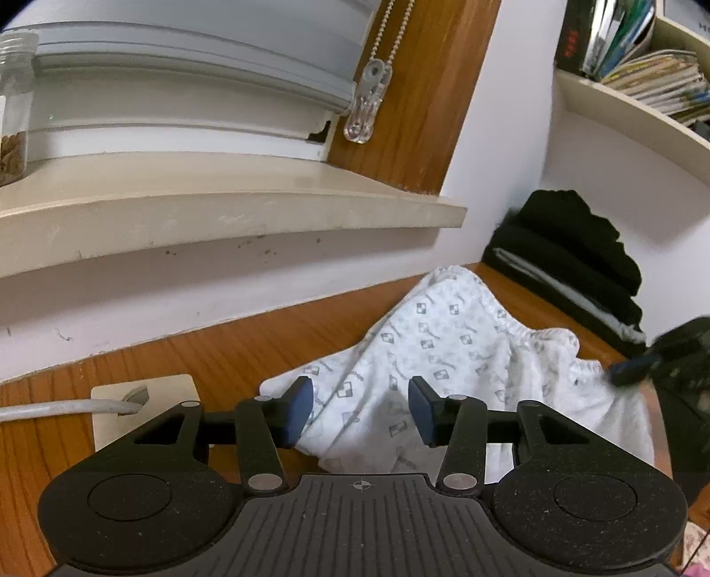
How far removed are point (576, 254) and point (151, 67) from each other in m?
0.656

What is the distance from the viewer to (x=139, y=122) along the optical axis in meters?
0.181

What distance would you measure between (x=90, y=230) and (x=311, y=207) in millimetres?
126

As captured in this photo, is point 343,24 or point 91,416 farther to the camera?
point 343,24

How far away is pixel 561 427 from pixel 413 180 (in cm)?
27.5

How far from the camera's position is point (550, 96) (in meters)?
0.530

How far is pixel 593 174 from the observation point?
658 mm

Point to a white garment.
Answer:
(444, 351)

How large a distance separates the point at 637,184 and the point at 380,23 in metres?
0.752

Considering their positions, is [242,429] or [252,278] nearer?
[242,429]

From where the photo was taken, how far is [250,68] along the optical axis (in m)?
0.197

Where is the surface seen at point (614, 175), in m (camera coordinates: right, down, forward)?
(0.634, -0.317, 0.622)

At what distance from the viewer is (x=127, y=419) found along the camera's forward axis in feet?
0.435

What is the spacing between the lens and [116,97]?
153mm

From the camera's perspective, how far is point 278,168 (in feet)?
0.757

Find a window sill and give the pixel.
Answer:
(222, 213)

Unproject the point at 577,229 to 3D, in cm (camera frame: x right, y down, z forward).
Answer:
(39.5, -13.3, 51.8)

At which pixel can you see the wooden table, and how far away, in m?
(249, 351), 0.214 m

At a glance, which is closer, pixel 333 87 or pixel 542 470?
pixel 542 470

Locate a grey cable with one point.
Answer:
(111, 406)

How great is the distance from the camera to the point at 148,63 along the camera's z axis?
0.461 feet
